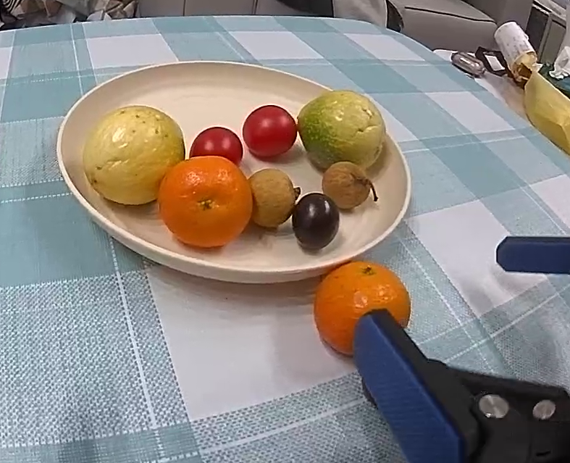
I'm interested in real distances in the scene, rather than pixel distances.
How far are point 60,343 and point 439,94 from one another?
0.402 metres

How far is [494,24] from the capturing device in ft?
5.273

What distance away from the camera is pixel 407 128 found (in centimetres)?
34.7

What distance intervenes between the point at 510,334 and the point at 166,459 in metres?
0.177

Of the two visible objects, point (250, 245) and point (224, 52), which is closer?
point (250, 245)

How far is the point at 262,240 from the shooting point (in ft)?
0.726

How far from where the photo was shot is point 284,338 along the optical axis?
0.605 ft

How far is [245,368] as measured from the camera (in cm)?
17.0

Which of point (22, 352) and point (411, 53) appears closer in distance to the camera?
point (22, 352)

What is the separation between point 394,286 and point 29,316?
0.478 ft

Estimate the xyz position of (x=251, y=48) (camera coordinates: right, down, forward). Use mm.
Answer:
(-27, -175, 405)

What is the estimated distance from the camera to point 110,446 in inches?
5.22

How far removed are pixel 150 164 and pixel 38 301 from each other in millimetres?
83

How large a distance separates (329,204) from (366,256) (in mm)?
38

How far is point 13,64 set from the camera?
32.0 centimetres

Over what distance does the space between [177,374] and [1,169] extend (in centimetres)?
16.4

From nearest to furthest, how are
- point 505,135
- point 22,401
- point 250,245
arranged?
point 22,401 → point 250,245 → point 505,135

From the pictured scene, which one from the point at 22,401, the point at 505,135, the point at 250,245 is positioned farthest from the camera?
the point at 505,135

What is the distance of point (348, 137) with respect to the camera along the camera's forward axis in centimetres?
24.7

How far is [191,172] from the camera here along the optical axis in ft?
0.631

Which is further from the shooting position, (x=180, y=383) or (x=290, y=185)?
(x=290, y=185)

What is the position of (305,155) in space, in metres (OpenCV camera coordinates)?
(0.014, -0.048, 0.285)

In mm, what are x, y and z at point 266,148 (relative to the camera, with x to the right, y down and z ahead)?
(-11, -50, 266)
